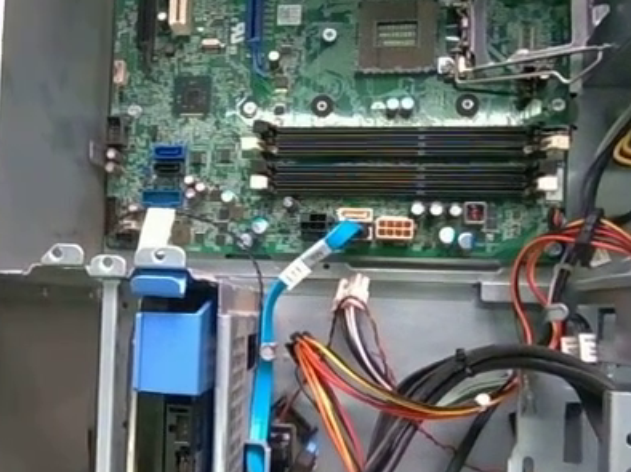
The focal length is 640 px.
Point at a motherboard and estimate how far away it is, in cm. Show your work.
Position in the image: (322, 68)
Endpoints: (113, 75), (568, 81)
Apparent size = √((568 - 113)² + (81 - 75)²) = 455 px
Physical size ≈ 24.2 cm
Depth = focal length · physical size / apparent size = 640 · 24.2 / 455 = 34.0 cm
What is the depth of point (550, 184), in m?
0.30
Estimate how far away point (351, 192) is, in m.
0.33
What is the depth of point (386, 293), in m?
0.34
